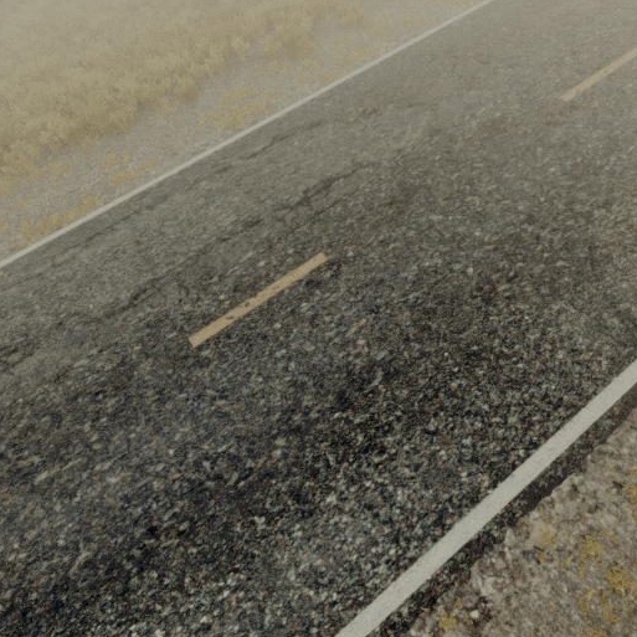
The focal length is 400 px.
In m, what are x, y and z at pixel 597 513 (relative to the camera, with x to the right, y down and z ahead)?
(2.78, 1.96, 3.95)

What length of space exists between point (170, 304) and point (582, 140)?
6831 millimetres

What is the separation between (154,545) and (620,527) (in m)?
4.64

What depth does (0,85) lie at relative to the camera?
967cm

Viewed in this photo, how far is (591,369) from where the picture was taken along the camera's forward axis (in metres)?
4.61

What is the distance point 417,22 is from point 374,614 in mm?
11584

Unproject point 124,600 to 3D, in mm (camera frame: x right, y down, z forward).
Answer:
(-1889, 2752, 3625)

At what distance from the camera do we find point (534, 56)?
808 centimetres

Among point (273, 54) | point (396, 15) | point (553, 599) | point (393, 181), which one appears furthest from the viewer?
point (396, 15)

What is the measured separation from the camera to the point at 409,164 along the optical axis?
6.70m

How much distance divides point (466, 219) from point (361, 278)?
1.82 metres

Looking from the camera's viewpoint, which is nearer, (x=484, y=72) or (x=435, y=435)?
(x=435, y=435)

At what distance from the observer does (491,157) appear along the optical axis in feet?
21.6

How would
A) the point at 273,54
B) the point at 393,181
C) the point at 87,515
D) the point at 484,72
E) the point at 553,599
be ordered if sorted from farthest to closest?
the point at 273,54 > the point at 484,72 > the point at 393,181 > the point at 87,515 > the point at 553,599

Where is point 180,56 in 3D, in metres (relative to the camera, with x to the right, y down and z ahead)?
(-3.42, -6.41, 10.13)

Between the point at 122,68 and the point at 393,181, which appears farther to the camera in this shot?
the point at 122,68

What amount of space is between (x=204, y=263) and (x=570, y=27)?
873 centimetres

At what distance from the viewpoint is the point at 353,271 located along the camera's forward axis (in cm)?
557

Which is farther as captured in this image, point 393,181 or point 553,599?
point 393,181

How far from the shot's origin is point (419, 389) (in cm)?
459

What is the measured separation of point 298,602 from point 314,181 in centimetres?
583

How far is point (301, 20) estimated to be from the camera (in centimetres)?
1006

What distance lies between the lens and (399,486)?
159 inches
